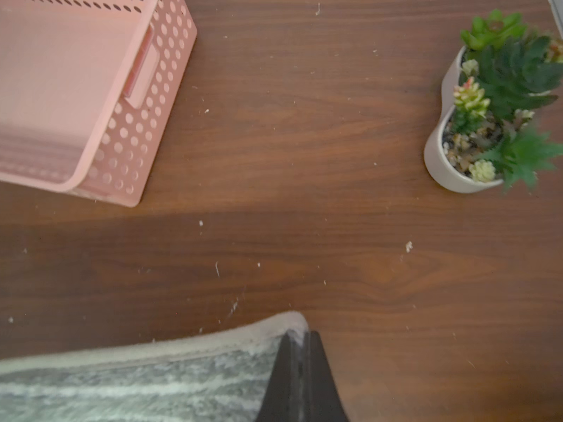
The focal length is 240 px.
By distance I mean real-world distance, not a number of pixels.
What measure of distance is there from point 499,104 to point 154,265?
1.195ft

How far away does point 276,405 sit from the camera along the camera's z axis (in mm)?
60

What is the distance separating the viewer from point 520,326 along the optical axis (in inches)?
8.39

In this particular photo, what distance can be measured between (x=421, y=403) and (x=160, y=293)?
0.897 feet

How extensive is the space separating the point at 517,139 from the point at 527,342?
0.174 m

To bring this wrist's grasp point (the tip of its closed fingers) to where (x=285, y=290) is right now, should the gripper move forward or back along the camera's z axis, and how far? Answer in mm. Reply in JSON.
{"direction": "forward", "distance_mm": 150}

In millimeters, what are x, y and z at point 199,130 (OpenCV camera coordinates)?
(-102, -94, 302)

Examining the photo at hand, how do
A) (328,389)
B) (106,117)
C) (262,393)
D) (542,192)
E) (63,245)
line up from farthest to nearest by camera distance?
(63,245)
(542,192)
(106,117)
(262,393)
(328,389)

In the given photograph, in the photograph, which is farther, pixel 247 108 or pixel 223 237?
pixel 247 108

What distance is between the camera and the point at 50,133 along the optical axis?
1.050ft

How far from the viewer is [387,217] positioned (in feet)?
0.822

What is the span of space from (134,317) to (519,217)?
16.34 inches

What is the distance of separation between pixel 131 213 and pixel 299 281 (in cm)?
21.0

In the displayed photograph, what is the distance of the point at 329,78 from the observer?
0.300 meters

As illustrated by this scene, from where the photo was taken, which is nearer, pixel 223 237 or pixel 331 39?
pixel 223 237

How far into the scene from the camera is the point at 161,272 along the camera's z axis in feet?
0.868

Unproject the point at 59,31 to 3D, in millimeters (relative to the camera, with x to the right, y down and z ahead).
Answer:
(-319, -241, 355)

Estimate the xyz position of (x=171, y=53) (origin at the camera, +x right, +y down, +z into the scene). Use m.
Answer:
(-0.130, -0.175, 0.287)

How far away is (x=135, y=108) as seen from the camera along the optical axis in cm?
24.8

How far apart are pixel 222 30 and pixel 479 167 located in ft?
1.165

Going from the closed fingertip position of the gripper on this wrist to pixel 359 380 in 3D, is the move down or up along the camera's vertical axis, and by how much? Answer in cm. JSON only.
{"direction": "down", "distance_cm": 9.7}

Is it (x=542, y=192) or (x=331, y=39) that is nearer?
(x=542, y=192)

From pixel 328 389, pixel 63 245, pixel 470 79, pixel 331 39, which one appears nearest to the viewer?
pixel 328 389

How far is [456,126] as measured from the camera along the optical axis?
0.218 metres

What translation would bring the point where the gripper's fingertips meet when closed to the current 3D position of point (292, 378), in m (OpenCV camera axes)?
(-0.001, -0.005, -0.025)

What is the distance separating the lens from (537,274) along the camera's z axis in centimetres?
22.1

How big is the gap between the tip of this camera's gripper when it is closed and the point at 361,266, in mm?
167
